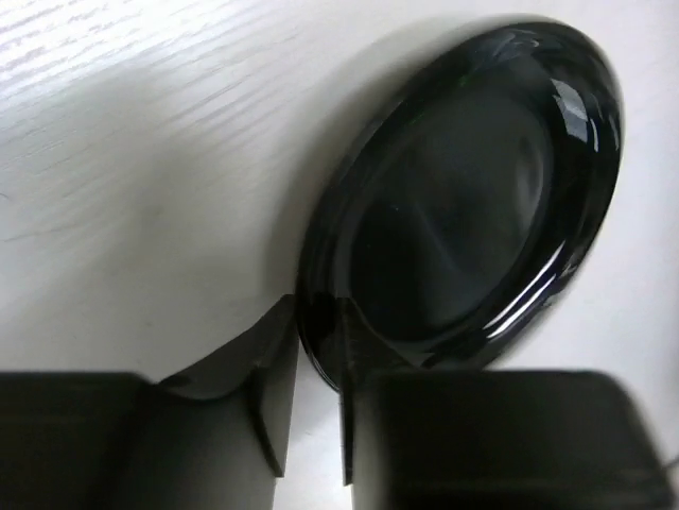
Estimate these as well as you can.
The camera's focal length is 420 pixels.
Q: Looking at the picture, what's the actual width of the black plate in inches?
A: 6.7 inches
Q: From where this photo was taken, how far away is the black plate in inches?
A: 6.6 inches
